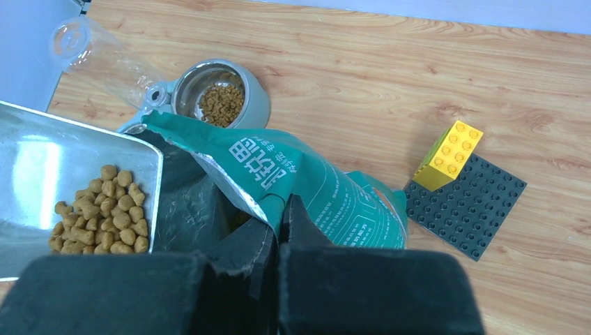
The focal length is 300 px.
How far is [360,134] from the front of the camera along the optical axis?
471 mm

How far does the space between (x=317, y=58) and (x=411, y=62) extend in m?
0.153

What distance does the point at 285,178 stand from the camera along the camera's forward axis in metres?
0.132

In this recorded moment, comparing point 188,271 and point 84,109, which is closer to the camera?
point 188,271

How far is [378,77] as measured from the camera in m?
0.484

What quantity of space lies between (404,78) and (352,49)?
0.327 feet

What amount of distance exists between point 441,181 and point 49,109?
0.734m

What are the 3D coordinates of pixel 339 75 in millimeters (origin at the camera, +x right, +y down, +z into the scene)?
(77, -150, 497)

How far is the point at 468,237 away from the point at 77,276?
463mm

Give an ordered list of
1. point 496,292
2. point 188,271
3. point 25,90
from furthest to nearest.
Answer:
point 25,90 > point 496,292 > point 188,271

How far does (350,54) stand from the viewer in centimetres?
50.1

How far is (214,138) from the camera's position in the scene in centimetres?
13.4

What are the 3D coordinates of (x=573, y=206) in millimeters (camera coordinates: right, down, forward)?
(375, 55, 396)

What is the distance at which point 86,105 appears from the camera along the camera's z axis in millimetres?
588

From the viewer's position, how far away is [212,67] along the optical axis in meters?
0.491

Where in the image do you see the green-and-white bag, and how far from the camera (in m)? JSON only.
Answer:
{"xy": [313, 192], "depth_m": 0.149}

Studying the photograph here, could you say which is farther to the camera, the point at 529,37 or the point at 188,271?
the point at 529,37

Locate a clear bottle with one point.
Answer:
[97, 56]

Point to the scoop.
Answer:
(42, 174)

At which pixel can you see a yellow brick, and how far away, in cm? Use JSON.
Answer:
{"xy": [447, 153], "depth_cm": 33.5}

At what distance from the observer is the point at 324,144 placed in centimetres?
47.9

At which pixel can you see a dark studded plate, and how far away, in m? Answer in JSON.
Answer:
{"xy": [474, 209], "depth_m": 0.406}
